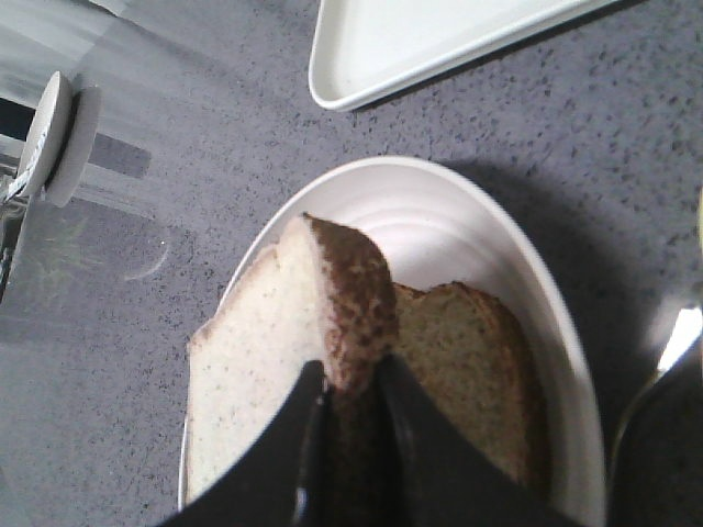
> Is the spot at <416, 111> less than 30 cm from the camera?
yep
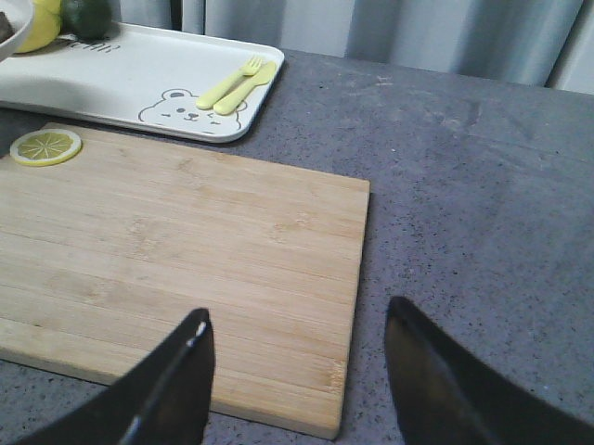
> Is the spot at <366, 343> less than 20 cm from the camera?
nope
